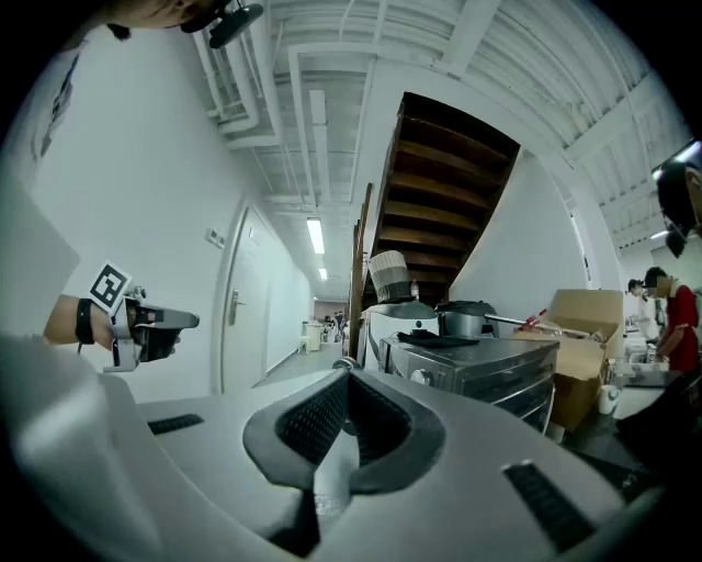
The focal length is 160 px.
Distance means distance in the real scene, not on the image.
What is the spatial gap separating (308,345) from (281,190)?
3.662m

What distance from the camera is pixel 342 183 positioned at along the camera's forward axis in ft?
6.323

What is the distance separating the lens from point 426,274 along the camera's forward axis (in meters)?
2.160

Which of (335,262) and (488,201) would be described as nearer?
(488,201)

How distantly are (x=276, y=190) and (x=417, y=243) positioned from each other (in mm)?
1893

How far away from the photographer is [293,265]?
3431 millimetres

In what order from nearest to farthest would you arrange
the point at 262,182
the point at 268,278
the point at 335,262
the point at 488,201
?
1. the point at 488,201
2. the point at 262,182
3. the point at 268,278
4. the point at 335,262

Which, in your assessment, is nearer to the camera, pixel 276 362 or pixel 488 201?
pixel 488 201

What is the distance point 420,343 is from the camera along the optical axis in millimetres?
639

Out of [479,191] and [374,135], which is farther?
[479,191]

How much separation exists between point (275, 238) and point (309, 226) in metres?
0.562

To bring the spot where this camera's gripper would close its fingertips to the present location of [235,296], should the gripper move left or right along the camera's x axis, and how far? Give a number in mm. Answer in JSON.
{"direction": "left", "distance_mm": 1106}

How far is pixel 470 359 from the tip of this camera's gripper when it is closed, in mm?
398

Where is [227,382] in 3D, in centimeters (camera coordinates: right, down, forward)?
(-114.6, 90.5, 118.9)

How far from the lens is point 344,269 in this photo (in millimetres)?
4504

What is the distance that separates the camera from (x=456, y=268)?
197.3cm

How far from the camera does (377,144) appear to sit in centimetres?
116.5

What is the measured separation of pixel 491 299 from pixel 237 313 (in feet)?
8.856

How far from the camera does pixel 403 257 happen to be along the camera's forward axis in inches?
58.32

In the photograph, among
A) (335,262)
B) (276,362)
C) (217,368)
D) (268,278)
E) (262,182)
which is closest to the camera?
(217,368)

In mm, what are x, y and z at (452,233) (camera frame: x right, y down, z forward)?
(1221, -625, 1756)

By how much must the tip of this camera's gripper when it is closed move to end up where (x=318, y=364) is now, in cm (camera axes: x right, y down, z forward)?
(-65.1, 157.5, 303.7)

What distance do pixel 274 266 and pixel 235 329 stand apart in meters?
1.262

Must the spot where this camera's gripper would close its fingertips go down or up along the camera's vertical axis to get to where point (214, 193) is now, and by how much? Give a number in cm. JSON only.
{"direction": "up", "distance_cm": 77.6}

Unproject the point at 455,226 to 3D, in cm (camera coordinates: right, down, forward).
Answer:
(116.9, -65.3, 160.5)

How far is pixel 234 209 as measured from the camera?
128.2 cm

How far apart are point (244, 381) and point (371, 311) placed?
160.4 cm
